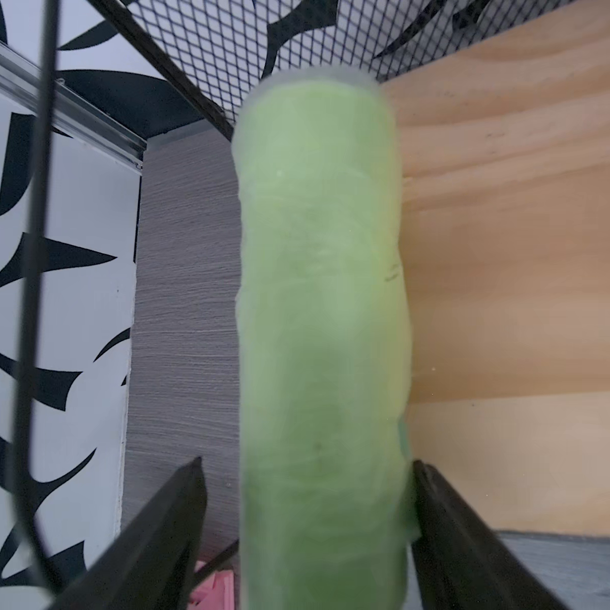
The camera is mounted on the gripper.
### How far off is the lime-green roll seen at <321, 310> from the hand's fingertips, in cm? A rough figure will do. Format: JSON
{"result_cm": 5}

